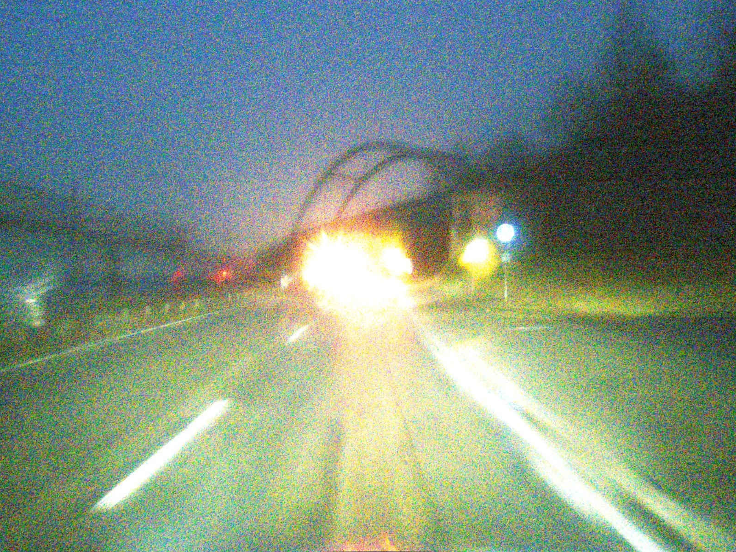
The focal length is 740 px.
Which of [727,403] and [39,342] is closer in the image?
[727,403]

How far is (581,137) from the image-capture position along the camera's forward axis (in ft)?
132

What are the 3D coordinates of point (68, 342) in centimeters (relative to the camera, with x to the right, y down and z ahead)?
(-651, 139, 1621)

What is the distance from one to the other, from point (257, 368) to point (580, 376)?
213 inches

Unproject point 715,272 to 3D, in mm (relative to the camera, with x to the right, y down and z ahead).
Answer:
(9393, -87, 19981)

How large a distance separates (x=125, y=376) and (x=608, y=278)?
17.7 metres

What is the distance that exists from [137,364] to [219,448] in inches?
254

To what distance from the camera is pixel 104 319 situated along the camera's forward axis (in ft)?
58.4

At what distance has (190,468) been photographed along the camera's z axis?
21.2 ft

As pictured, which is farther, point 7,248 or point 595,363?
point 7,248

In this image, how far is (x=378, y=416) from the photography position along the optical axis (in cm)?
845

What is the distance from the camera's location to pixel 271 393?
10070 mm

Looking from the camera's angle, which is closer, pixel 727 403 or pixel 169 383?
pixel 727 403

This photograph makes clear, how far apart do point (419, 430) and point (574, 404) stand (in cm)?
207

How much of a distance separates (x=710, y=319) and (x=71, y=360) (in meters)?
14.1

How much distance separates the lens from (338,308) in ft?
85.6

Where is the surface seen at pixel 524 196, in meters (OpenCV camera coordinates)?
(5.87, -2.85, 27.86)

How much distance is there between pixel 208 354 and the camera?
1450cm

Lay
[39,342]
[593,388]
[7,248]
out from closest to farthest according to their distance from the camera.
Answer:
[593,388] → [39,342] → [7,248]

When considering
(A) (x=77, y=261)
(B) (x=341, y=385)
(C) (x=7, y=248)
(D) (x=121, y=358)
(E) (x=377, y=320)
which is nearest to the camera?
(B) (x=341, y=385)

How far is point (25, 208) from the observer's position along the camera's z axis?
53.5 meters

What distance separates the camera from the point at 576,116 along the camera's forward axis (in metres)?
39.9

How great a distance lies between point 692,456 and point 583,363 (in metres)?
6.03
